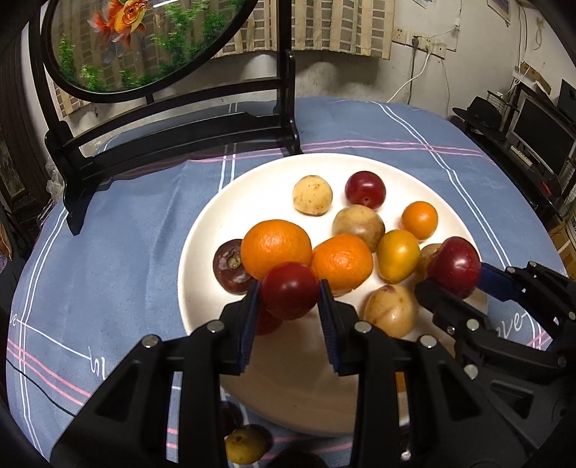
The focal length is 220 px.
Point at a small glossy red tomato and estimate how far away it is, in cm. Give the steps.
Location: (290, 290)
Edges: (268, 312), (310, 269)
Apparent size = √((310 − 268)² + (312 − 269)²) = 60 px
Real size ≈ 3.1 cm
Depth = focal length × real size ÷ apparent size = 220 × 3.1 ÷ 60 = 11.4 cm
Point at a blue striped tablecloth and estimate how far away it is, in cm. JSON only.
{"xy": [108, 259], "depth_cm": 17.8}
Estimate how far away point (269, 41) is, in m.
0.581
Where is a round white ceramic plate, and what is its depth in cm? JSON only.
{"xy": [216, 230], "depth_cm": 18.4}
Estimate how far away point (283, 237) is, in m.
0.126
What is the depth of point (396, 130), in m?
0.319
